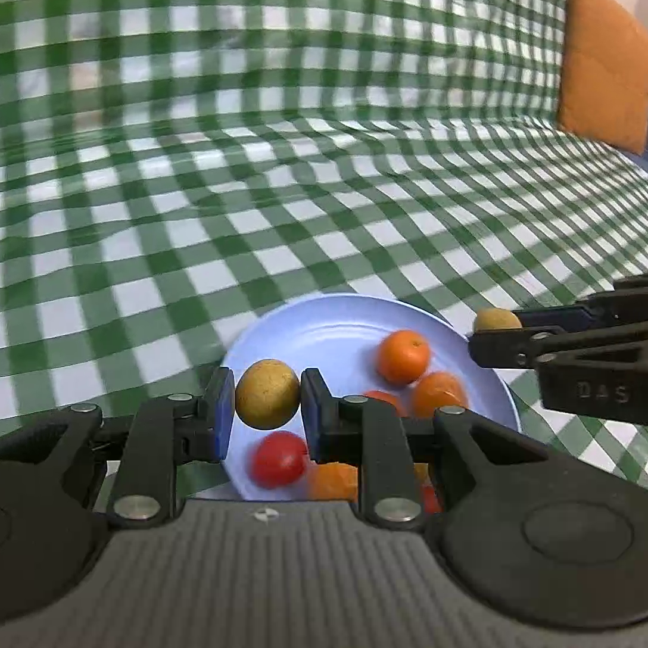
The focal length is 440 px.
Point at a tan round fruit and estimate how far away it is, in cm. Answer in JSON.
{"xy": [267, 393], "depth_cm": 12.8}
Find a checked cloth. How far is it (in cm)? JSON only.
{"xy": [103, 206], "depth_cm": 40.4}
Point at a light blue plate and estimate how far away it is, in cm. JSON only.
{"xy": [330, 327], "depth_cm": 31.7}
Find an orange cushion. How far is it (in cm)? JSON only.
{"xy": [607, 65], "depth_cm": 79.4}
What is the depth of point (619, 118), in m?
0.872
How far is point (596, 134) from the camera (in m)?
0.879
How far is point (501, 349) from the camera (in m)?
0.173
